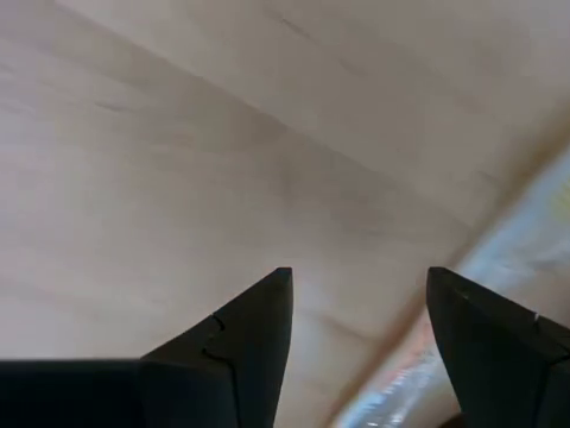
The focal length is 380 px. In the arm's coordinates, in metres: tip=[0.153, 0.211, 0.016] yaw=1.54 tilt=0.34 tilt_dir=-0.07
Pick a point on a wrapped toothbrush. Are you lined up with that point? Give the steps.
Wrapped toothbrush: at (558, 214)
Spot straight below the gripper: (356, 233)
Gap right in the picture ≈ 0.062 m
Gap up in the picture ≈ 0.010 m
Picture right, in the arm's axes = (cos(yaw), sin(yaw)) = (cos(1.54), sin(1.54)) = (0.031, 1.000)
Picture up, in the arm's axes = (-sin(yaw), cos(yaw)) = (-1.000, 0.031)
Move = gap right × picture right + gap up × picture up = 0.062 × (0.031, 1.000) + 0.010 × (-1.000, 0.031) = (-0.008, 0.062) m
New position = tip + move = (0.153, 0.211) + (-0.008, 0.062) = (0.145, 0.273) m
Length of the move = √((-0.008)² + 0.062²) = 0.063 m
Lined up (within 0.02 m)? 0.063 ≥ 0.02, so no
